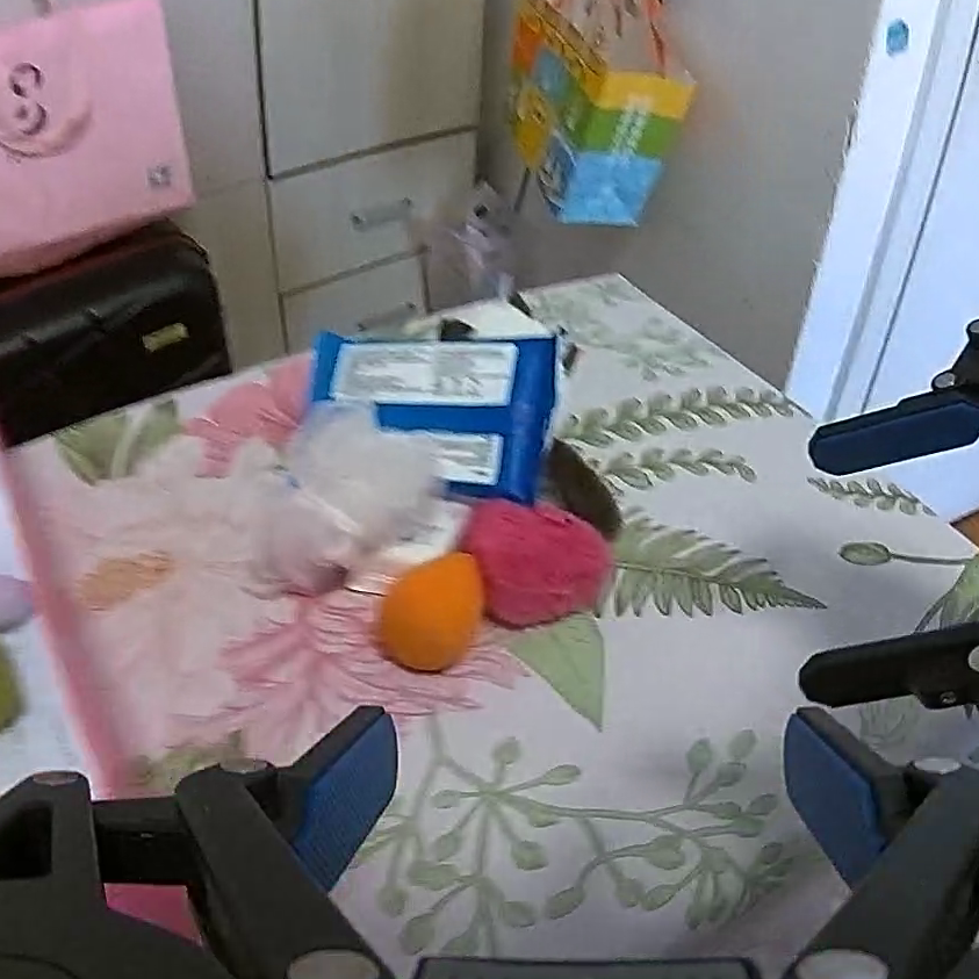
<question>If a pan meant to centre the black suitcase at <122, 325> went the right way but far too far, which edge of the view would the black suitcase at <122, 325> drift toward, right or left?</question>
<answer>right</answer>
<question>Within the frame, could more equal-width items be lined up side by side to the right of the black suitcase at <122, 325> than to its left?</question>
<answer>yes</answer>
